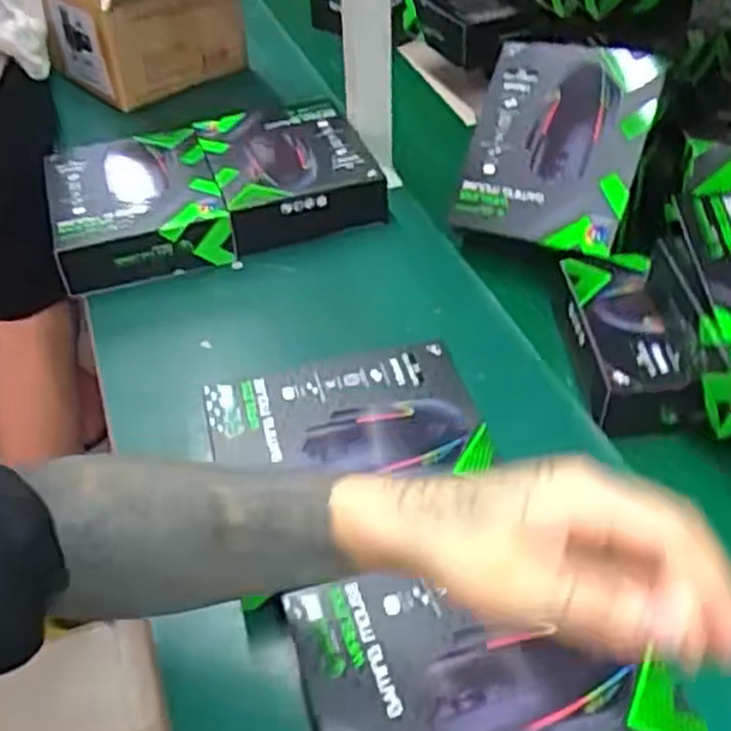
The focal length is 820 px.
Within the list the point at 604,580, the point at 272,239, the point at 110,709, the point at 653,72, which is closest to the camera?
the point at 604,580

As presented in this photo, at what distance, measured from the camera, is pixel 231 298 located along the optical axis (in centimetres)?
76.1

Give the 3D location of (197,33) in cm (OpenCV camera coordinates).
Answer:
(-20.5, -40.6, 100.0)

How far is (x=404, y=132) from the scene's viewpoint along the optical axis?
44.00 inches

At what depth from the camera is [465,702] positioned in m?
0.415

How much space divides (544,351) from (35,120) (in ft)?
2.028

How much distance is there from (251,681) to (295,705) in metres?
0.030

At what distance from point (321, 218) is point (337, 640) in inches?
17.32

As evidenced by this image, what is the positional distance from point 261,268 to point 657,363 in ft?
1.209

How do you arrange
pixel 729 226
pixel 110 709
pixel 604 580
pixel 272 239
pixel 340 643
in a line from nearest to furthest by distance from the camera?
1. pixel 604 580
2. pixel 340 643
3. pixel 729 226
4. pixel 272 239
5. pixel 110 709

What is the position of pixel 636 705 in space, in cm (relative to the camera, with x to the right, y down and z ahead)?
(13.6, 17.1, 41.0)

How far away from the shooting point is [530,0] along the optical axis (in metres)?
0.942

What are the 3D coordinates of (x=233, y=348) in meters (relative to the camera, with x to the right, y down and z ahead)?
(-0.121, -0.016, 0.753)

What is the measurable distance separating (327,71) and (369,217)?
59.1 centimetres

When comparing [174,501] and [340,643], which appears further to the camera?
[340,643]

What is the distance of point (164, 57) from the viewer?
102.2 centimetres

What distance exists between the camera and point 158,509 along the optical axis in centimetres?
38.3

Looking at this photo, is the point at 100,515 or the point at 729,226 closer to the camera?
the point at 100,515

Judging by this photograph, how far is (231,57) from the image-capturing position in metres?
1.076

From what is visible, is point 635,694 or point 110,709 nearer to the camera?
point 635,694

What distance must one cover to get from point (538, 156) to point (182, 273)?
34.1 cm

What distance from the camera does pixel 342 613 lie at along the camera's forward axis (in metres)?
0.455

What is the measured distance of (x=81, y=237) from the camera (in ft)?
2.382
